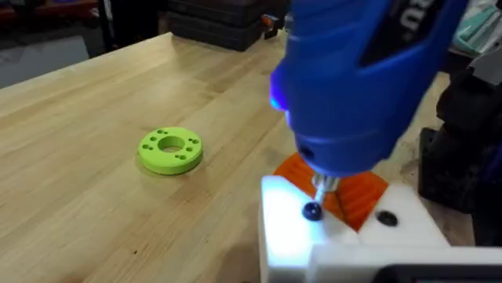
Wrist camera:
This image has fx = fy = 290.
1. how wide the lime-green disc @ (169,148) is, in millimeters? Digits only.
87
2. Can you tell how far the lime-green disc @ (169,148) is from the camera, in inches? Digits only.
16.9
